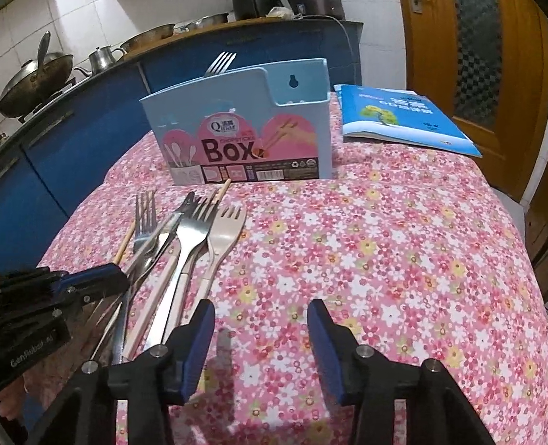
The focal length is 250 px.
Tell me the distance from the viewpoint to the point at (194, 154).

About 23.8 centimeters.

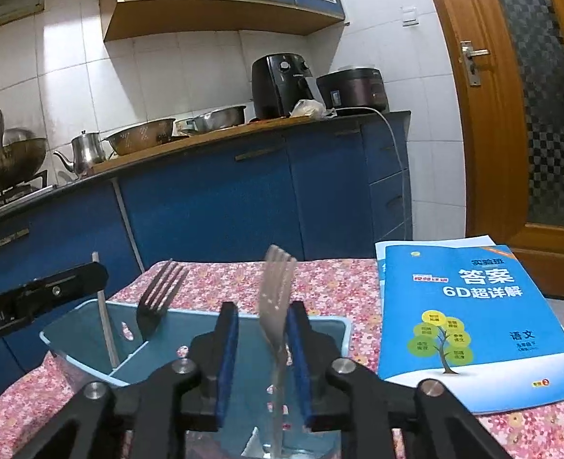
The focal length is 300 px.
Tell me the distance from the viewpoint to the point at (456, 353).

About 19.6 centimeters.

